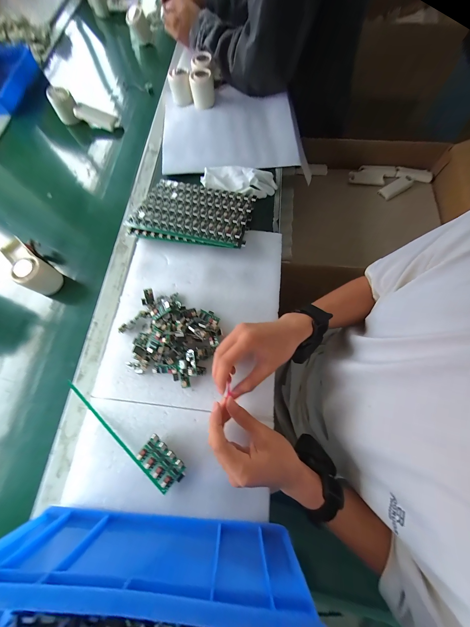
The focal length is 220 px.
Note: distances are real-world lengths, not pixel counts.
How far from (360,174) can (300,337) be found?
0.669 metres

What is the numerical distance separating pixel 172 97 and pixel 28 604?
2.931 feet

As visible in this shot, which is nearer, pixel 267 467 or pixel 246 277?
pixel 267 467

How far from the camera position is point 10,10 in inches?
27.80

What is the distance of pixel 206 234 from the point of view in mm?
394

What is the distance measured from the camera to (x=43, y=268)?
0.405m

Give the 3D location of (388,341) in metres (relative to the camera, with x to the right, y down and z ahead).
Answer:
(0.179, 0.032, 0.253)

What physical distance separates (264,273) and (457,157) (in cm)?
68.0

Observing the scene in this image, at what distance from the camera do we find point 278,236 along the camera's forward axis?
42.1 cm

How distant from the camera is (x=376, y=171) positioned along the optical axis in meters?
0.687

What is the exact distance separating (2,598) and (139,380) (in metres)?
0.208

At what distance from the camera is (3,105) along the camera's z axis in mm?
586

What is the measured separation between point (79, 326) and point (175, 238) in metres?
0.245

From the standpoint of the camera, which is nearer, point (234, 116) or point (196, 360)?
point (196, 360)

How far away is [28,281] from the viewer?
386 mm

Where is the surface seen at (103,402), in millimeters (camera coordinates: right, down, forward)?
(-197, 133, 325)

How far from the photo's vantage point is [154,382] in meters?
0.336

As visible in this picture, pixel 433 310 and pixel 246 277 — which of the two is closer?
pixel 433 310

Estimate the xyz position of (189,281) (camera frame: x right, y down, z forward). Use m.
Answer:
(-0.082, -0.057, 0.391)

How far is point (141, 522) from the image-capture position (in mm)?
280

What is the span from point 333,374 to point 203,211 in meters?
0.380

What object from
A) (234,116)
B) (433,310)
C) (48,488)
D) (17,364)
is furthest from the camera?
(234,116)

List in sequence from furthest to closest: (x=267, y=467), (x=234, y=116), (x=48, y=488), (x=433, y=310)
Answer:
(x=234, y=116) > (x=48, y=488) > (x=267, y=467) > (x=433, y=310)
